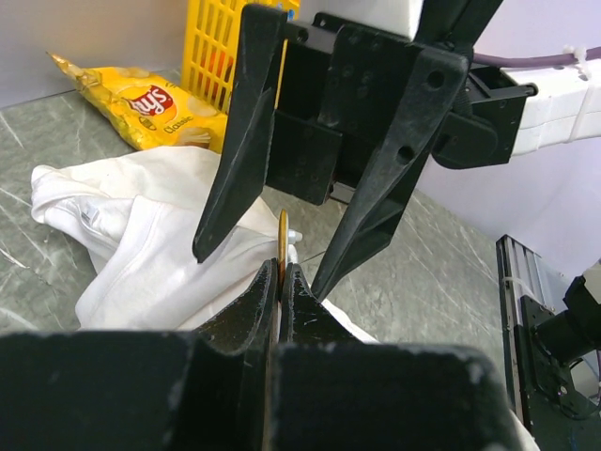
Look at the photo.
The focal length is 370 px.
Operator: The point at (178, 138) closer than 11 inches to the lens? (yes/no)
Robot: No
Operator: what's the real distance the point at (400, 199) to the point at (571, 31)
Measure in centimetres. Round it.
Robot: Approximately 65 centimetres
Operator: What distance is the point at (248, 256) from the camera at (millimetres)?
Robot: Approximately 192 millimetres
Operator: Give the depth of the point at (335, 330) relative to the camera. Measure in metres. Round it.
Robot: Approximately 0.08 metres
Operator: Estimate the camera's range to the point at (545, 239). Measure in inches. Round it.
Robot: Approximately 31 inches
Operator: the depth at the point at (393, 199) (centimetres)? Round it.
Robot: Approximately 19 centimetres
